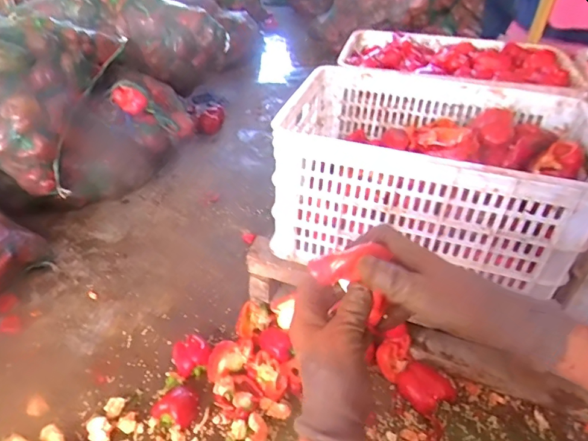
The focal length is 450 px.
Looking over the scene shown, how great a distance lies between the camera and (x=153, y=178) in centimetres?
143.4

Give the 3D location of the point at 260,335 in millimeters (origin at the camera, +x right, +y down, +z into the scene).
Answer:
(-72, 238, 925)

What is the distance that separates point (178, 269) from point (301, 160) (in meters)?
0.52

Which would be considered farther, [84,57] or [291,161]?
[84,57]

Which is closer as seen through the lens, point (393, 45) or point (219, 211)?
point (393, 45)

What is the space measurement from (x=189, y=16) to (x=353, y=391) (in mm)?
1373

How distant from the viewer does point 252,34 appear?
2.76m

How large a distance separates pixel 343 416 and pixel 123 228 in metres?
1.08

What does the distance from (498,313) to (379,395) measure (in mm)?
574

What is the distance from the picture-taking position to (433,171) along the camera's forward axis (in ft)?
2.32

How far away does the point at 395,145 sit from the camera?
97.3 centimetres

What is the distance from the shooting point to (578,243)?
2.386ft

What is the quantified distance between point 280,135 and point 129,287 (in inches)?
22.94

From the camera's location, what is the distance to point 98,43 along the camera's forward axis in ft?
4.06

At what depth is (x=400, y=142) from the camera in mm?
964

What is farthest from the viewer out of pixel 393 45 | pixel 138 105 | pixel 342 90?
pixel 138 105

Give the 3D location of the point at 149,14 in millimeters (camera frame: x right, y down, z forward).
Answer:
(-465, -662, 1406)

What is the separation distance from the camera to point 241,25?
2699mm

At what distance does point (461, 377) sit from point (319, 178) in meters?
0.49

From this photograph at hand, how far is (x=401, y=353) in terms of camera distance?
36.07 inches

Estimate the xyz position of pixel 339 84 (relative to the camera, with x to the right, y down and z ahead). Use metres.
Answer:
(0.104, -0.319, 1.062)

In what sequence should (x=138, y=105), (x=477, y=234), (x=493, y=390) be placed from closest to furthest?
1. (x=477, y=234)
2. (x=493, y=390)
3. (x=138, y=105)
